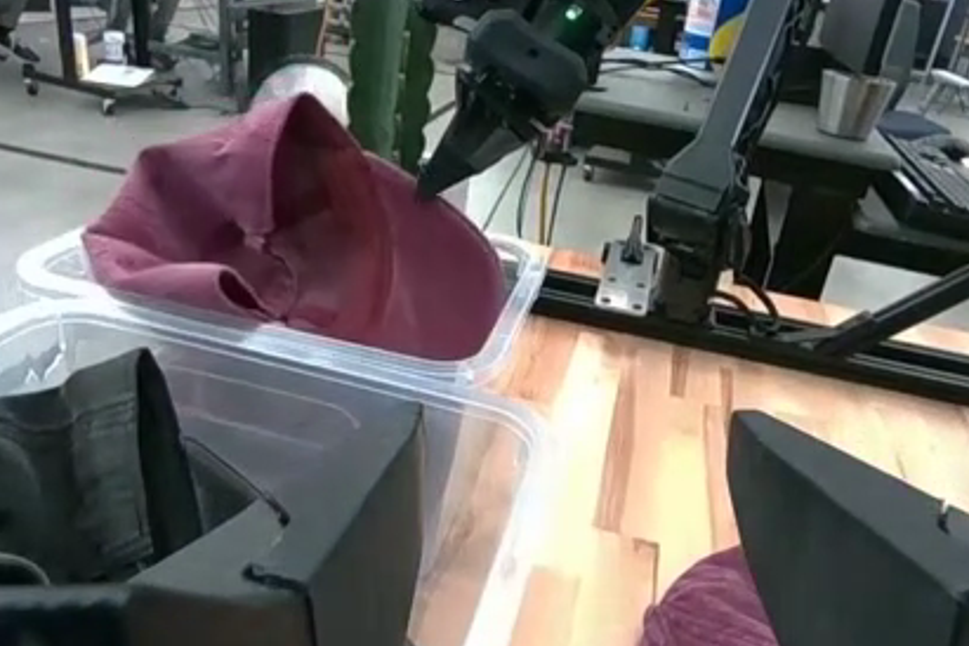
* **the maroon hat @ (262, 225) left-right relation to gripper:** left
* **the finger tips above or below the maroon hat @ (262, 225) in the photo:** below
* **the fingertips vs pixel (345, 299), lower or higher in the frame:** lower
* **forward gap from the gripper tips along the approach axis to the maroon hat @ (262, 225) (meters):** 0.31
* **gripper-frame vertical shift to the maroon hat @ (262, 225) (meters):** down 0.04
